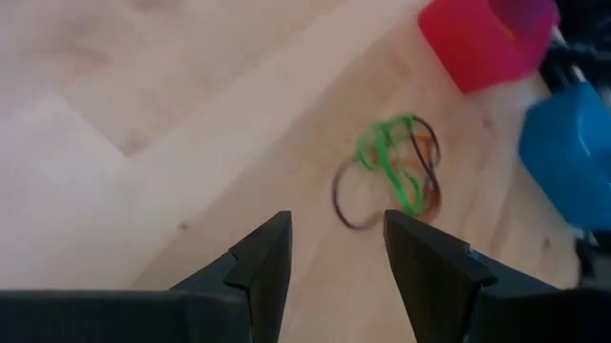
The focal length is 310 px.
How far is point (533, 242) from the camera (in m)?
0.374
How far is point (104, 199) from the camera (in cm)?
15.5
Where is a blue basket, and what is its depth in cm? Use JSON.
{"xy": [565, 142], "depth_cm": 35.6}
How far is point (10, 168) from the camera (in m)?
0.138
